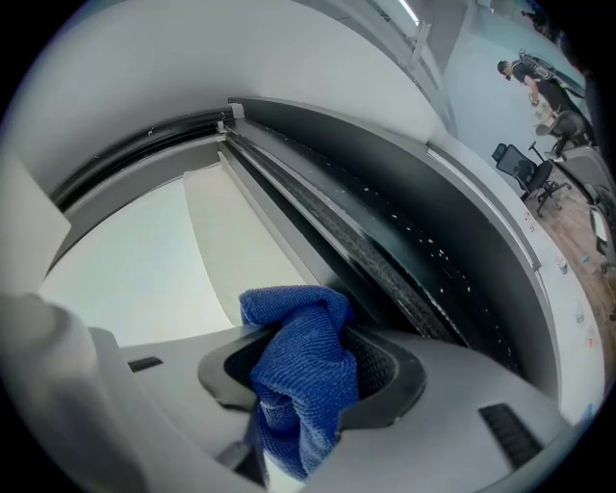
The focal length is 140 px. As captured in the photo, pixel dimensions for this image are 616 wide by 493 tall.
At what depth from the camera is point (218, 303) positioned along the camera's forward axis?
11.4 centimetres

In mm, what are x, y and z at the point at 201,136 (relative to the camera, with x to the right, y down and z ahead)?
(-142, -144, 138)

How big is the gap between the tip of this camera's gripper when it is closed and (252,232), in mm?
104

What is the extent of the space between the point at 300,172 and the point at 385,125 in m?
0.766

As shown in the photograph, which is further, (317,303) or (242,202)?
(242,202)

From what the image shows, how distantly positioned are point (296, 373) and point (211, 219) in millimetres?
186

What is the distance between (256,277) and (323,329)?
0.269ft

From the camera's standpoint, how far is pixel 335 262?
0.296 feet

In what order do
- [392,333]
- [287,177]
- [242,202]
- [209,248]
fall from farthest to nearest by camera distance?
[242,202] → [209,248] → [287,177] → [392,333]

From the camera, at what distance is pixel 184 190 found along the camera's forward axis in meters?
0.184

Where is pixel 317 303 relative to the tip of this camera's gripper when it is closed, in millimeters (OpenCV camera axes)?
(12, -18, -23)

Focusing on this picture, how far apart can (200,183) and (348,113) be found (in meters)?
0.501

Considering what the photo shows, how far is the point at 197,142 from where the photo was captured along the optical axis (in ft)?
0.443

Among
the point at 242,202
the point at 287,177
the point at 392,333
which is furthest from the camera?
the point at 242,202

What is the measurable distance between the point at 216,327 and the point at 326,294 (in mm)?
101

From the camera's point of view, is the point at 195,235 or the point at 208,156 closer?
the point at 195,235

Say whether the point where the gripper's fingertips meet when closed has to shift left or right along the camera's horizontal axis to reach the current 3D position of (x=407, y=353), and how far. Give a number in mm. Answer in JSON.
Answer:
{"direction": "right", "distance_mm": 54}

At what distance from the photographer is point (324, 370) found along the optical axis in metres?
0.064

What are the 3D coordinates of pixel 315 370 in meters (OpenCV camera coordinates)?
(0.003, 0.067, 0.064)

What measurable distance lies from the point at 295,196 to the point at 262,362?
107mm

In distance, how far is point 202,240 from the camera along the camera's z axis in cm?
14.6

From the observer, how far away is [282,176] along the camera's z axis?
0.101m

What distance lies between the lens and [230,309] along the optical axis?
113mm

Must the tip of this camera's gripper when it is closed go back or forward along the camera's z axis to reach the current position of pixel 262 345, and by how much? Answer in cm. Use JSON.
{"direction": "back", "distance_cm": 3.3}

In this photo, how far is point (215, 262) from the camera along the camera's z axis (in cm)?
13.5

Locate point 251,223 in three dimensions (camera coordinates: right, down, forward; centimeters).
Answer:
(-6.9, -2.6, 16.6)

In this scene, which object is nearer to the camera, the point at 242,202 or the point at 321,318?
the point at 321,318
